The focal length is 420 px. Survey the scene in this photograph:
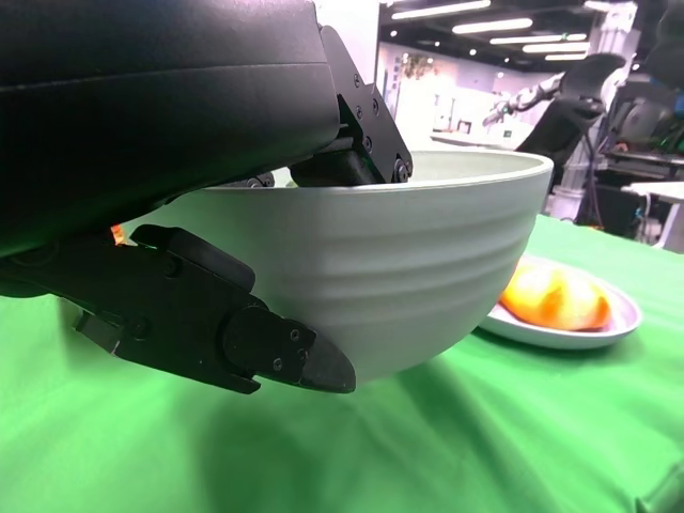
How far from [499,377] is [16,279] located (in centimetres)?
31.5

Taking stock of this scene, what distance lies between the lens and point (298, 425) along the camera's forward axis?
0.842 ft

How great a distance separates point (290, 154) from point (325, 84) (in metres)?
0.02

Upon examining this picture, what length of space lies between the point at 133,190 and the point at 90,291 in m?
0.03

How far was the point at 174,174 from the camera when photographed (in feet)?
0.24

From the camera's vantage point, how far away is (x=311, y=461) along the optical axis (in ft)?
0.76

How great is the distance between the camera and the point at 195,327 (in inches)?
4.06

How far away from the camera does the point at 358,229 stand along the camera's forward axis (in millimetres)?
131

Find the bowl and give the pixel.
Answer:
(395, 268)

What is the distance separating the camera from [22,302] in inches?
13.61

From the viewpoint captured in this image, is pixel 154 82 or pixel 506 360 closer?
pixel 154 82

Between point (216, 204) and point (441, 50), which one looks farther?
point (441, 50)

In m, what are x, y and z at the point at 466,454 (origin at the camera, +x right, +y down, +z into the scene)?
(0.070, 0.118, 0.247)

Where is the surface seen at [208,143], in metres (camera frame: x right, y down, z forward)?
(-0.026, -0.021, 0.076)

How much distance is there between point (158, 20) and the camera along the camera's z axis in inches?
2.72

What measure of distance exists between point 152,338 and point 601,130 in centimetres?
306.8

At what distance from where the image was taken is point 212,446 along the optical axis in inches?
9.23

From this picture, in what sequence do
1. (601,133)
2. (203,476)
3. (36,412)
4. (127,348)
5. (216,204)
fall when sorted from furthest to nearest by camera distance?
(601,133), (36,412), (203,476), (216,204), (127,348)
